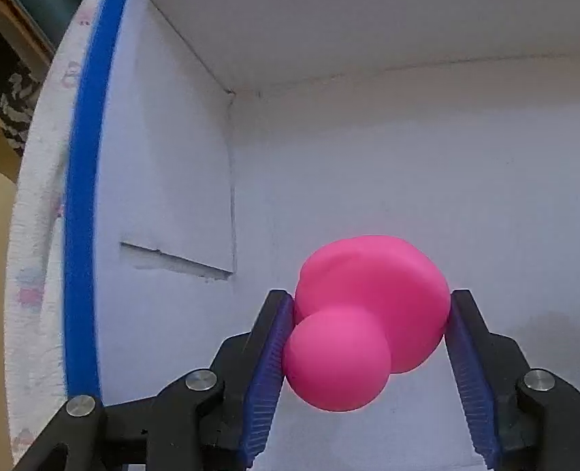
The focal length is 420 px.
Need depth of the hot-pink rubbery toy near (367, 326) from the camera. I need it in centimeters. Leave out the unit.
10.0
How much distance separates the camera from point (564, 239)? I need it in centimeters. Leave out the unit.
17.2
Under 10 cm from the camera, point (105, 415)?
Yes
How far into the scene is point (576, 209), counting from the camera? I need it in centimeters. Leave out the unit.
17.3
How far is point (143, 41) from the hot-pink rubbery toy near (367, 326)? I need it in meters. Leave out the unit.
0.135
